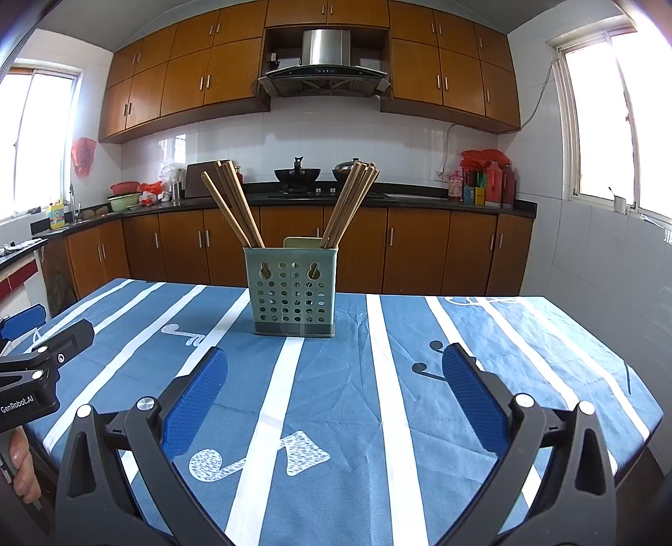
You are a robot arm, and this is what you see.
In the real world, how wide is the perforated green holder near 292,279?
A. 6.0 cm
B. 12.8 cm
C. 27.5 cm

B. 12.8 cm

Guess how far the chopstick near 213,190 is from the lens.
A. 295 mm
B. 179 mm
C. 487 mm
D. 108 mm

A. 295 mm

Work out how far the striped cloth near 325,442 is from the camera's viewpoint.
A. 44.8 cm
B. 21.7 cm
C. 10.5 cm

B. 21.7 cm

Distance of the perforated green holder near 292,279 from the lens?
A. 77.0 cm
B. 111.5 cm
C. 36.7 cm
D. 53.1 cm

C. 36.7 cm

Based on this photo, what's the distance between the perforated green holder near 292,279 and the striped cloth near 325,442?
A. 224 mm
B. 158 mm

A. 224 mm

